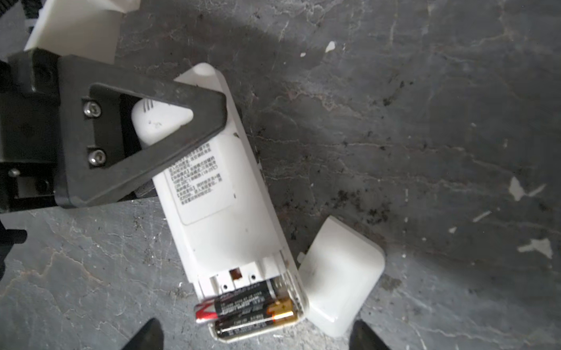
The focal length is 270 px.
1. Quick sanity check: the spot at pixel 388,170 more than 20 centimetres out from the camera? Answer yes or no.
No.
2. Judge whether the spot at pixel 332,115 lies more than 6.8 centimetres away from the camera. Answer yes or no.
Yes.
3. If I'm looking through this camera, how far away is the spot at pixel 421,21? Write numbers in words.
Fourteen centimetres.
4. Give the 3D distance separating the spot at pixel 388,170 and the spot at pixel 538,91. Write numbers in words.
Seven centimetres.
